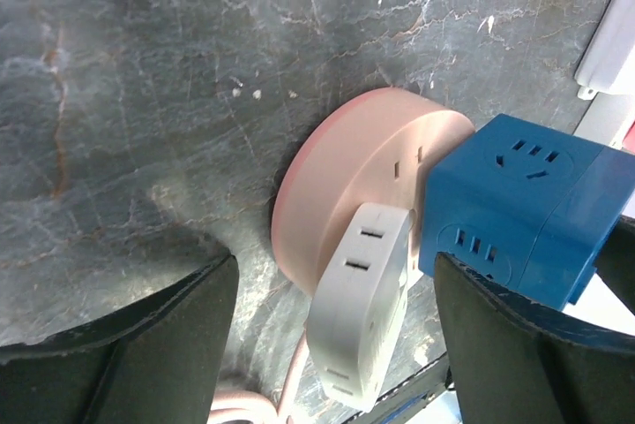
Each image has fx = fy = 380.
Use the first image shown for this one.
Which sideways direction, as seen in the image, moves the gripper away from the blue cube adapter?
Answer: left
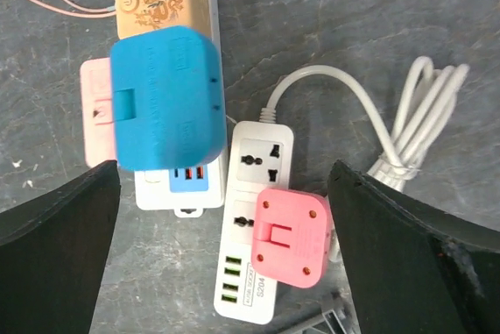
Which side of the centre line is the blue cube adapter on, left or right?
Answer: left
